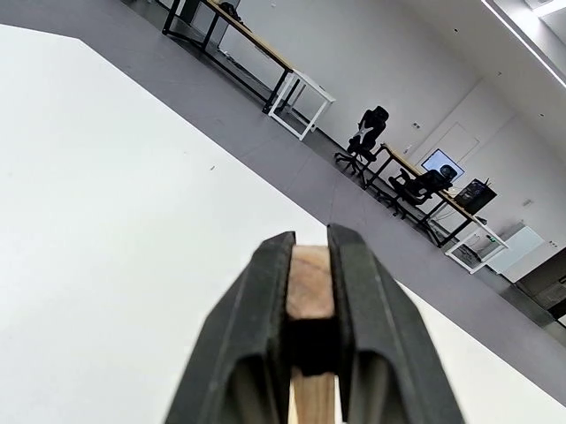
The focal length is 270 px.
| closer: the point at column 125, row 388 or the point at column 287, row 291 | The point at column 287, row 291 |
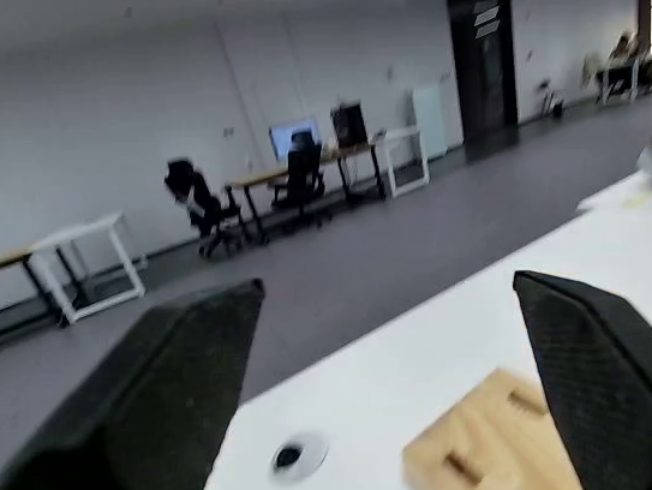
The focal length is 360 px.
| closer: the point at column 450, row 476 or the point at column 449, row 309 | The point at column 450, row 476 |
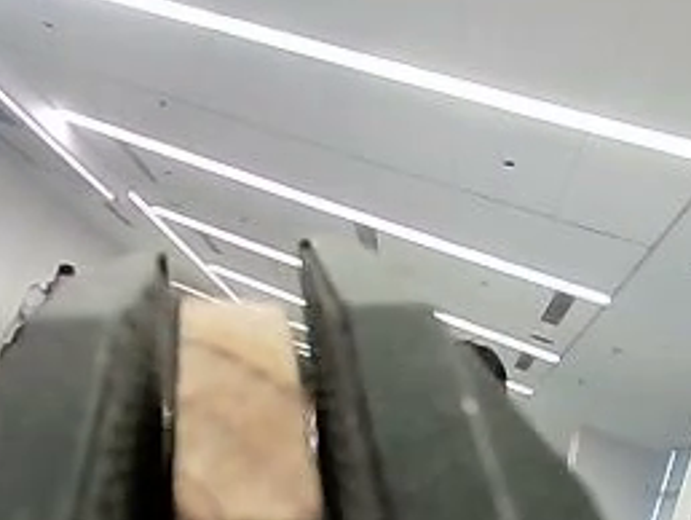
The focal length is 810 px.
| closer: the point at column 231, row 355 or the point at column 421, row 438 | The point at column 421, row 438 |
